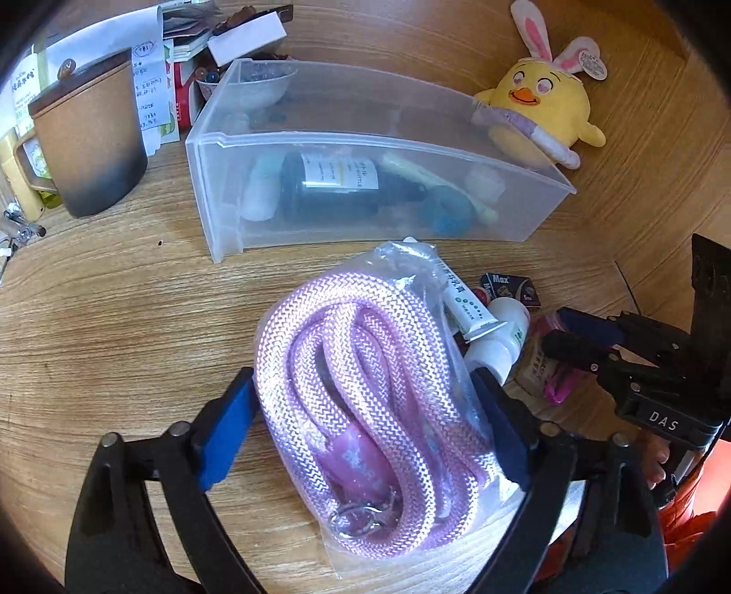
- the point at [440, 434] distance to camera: 0.08 meters
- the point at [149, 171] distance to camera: 0.17 meters
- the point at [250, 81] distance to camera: 0.18 meters
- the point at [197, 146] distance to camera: 0.08 meters
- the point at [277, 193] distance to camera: 0.12 meters
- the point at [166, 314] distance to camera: 0.12 meters
